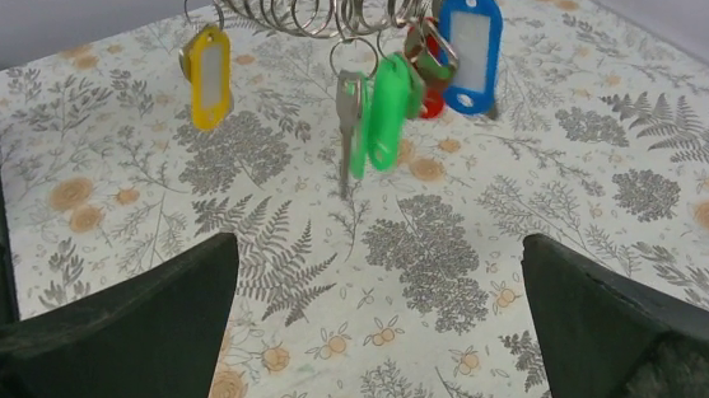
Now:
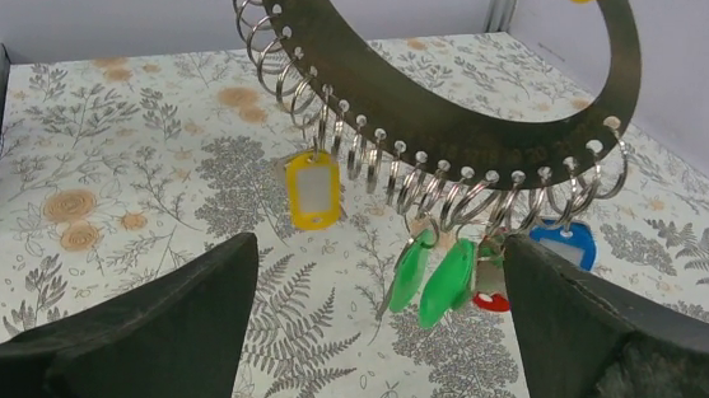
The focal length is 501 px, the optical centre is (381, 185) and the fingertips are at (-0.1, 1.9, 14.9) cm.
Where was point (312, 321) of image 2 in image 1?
[294, 251]
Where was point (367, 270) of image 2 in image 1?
[337, 197]
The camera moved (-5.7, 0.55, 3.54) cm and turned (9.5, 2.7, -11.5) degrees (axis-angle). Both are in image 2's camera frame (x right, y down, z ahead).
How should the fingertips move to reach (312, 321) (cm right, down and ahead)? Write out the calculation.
In image 1: (294, 251)
Lens distortion: small
With the camera's turn undone = (294, 251) rotated by (-9.5, -2.7, 11.5) degrees = (246, 316)
Disparity in x = 246 - 312 = -66 px
Pixels from centre = 246 - 381 = -135 px
Depth = (focal length * move right - pixels from centre * move ahead) / disparity = (501 * (-5.7) - (-135) * 3.54) / (-66) = (-2855.7 - (-477.9)) / (-66) = -2377.8 / (-66) = 36.0 cm
Right of the camera = (x - centre x) * depth / focal length = (312 - 381) * 36.0 / 501 = -5.0 cm
Down from the camera = (y - centre y) * depth / focal length = (321 - 185) * 36.0 / 501 = 9.8 cm
From the fingertips = (right, down, depth) - fingertips = (-5.0, 9.8, 36.0) - (-0.1, 1.9, 14.9) = (-4.9, 7.9, 21.1) cm
Between the fingers? no
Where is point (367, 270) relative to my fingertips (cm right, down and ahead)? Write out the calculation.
In image 1: (337, 197)
Lens distortion: small
With the camera's turn undone = (337, 197) rotated by (-9.5, -2.7, 11.5) degrees = (302, 269)
Disparity in x = 302 - 367 = -65 px
Pixels from centre = 302 - 381 = -79 px
Depth = (focal length * move right - pixels from centre * move ahead) / disparity = (501 * (-5.7) - (-79) * 3.54) / (-65) = (-2855.7 - (-279.66)) / (-65) = -2576.04 / (-65) = 39.6 cm
Right of the camera = (x - centre x) * depth / focal length = (367 - 381) * 39.6 / 501 = -1.1 cm
Down from the camera = (y - centre y) * depth / focal length = (270 - 185) * 39.6 / 501 = 6.7 cm
From the fingertips = (right, down, depth) - fingertips = (-1.1, 6.7, 39.6) - (-0.1, 1.9, 14.9) = (-1.0, 4.8, 24.7) cm
Between the fingers? no
